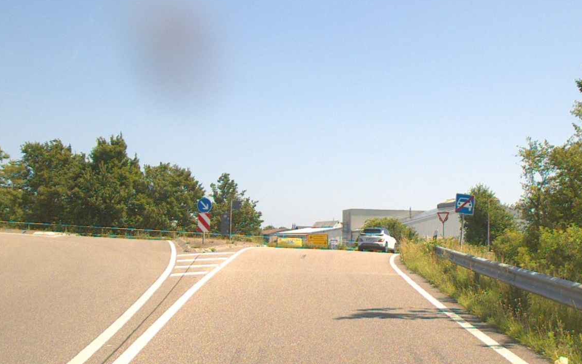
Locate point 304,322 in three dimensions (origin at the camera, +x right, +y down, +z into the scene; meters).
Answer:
(0.19, 1.89, 11.62)

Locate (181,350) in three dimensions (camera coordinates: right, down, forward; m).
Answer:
(-1.21, 1.78, 9.14)

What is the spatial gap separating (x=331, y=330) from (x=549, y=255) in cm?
1783

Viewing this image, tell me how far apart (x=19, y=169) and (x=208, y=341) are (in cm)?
6838

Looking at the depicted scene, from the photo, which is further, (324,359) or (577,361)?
(324,359)

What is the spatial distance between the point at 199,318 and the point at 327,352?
3323 mm

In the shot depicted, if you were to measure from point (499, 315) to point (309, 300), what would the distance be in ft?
13.2

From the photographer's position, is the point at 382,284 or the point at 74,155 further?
the point at 74,155

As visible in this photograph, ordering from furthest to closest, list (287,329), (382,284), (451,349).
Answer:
(382,284)
(287,329)
(451,349)

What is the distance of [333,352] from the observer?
908 centimetres

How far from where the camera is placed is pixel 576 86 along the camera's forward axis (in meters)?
19.0

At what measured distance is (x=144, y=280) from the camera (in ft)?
59.6

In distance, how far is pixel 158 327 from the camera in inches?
429

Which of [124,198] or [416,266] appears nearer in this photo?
[416,266]

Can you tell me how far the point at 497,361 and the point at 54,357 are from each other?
15.3ft

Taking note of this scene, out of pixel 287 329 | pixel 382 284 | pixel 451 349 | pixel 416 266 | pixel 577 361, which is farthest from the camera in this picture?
pixel 416 266

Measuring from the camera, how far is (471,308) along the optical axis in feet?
44.1

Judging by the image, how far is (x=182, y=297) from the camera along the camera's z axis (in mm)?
14567

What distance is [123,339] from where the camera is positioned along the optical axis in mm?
9984

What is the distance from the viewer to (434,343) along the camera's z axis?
32.2 feet

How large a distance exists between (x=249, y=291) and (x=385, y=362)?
304 inches

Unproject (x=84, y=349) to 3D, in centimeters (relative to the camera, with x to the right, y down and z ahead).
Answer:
(-232, 179, 931)

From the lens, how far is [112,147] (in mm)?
74907
